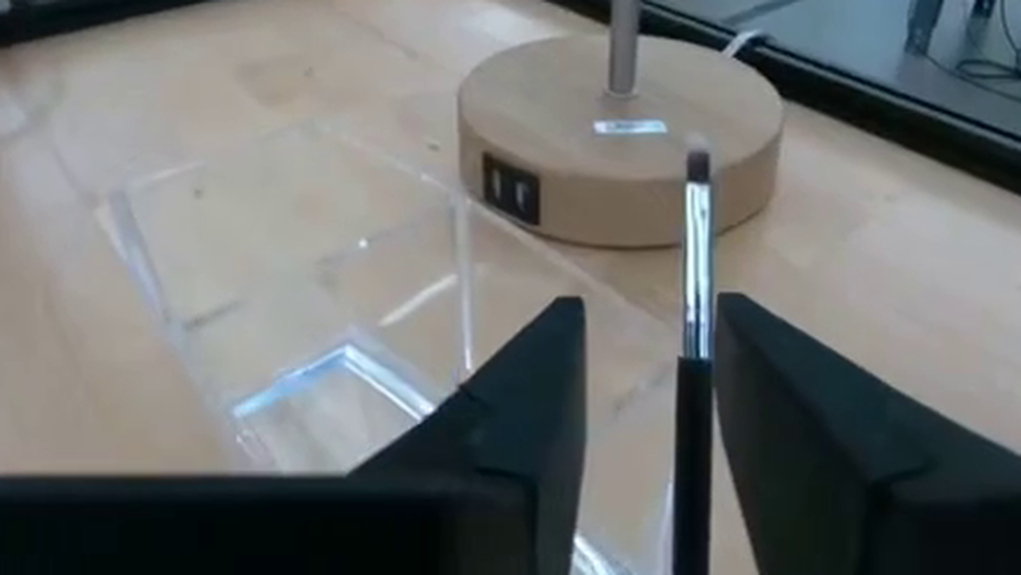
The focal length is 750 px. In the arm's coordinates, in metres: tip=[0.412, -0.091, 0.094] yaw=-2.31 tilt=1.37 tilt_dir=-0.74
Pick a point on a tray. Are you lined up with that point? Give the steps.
Tray: at (356, 300)
Going straight down, the gripper lands: below the image
Error right in the image ≈ -0.087 m
Error up in the image ≈ 0.119 m
Image right, in the arm's axes = (cos(yaw), sin(yaw)) = (cos(-2.31), sin(-2.31)) = (-0.674, -0.739)
Image up, in the arm's axes = (-sin(yaw), cos(yaw)) = (0.739, -0.674)
Move = error right × image right + error up × image up = -0.087 × (-0.674, -0.739) + 0.119 × (0.739, -0.674) = (0.147, -0.016) m
Target = tip + move = (0.412, -0.091) + (0.147, -0.016) = (0.559, -0.107) m
Length of the move = √(0.147² + (-0.016)²) = 0.148 m
Lined up (within 0.02 m)? 0.148 ≥ 0.02, so no
